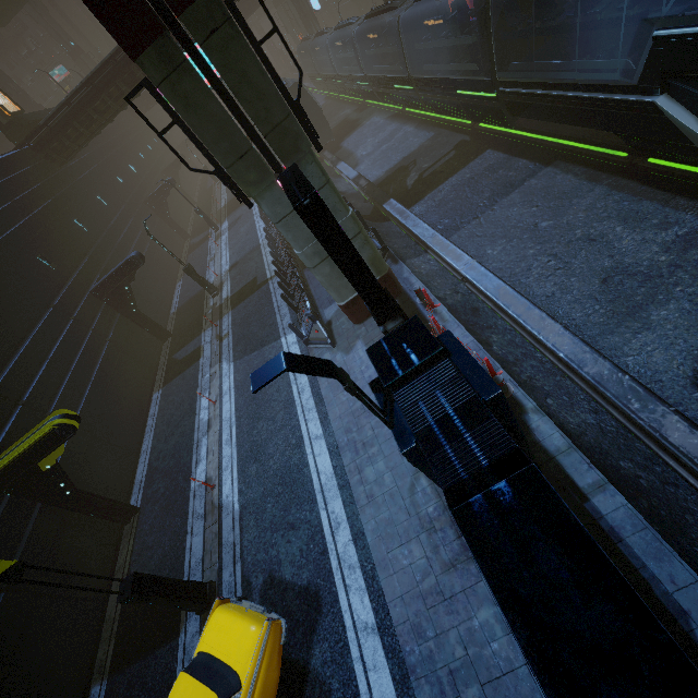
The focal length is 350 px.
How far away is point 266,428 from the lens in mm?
12508

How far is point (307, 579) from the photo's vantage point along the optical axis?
849 cm

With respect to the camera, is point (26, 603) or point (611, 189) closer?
point (26, 603)

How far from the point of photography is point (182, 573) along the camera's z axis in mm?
10695

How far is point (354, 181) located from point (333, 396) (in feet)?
53.3

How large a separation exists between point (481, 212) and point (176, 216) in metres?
35.7

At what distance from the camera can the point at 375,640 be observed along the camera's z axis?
7.01m

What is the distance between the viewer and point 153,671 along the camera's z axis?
30.5ft

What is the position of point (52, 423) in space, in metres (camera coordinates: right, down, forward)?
(-8.44, 2.13, 9.95)

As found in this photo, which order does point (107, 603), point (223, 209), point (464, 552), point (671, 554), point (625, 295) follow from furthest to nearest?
1. point (223, 209)
2. point (107, 603)
3. point (625, 295)
4. point (464, 552)
5. point (671, 554)

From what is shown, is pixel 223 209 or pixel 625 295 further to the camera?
pixel 223 209

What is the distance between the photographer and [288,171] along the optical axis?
762cm

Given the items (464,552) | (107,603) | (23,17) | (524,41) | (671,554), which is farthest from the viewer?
(23,17)

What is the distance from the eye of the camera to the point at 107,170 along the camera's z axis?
101 ft

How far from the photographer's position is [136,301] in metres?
22.9

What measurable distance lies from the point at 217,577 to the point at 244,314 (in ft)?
40.5

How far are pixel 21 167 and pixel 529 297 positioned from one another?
29144 millimetres

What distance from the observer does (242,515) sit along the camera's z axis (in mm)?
10758

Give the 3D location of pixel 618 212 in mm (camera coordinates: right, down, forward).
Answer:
(8623, -4372, 11148)

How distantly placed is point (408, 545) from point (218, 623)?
13.9 ft

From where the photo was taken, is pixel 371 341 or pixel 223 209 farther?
pixel 223 209

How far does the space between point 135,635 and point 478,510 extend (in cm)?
1200

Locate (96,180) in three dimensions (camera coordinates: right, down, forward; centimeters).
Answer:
(-2029, -1354, 2805)
